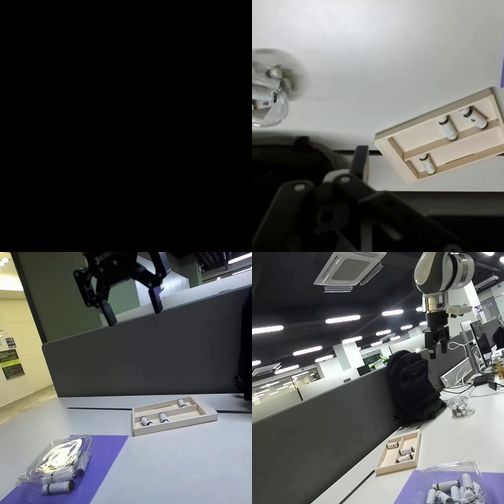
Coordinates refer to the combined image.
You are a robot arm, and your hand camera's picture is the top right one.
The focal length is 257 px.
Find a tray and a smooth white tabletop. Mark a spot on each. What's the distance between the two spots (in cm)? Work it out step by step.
Tray: pixel (415, 138), depth ≈ 63.3 cm
Smooth white tabletop: pixel (375, 70), depth ≈ 51.9 cm
Difference across the image ≈ 16.9 cm
Depth difference = 63.3 - 51.9 = 11.4 cm
Total distance = sqrt(difference across the image^2 + depth difference^2) = sqrt(16.9^2 + 11.4^2) = 20.4 cm
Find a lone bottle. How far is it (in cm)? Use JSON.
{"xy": [427, 163], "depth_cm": 66.2}
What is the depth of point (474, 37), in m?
0.478
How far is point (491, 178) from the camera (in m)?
0.735
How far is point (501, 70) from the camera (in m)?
0.520
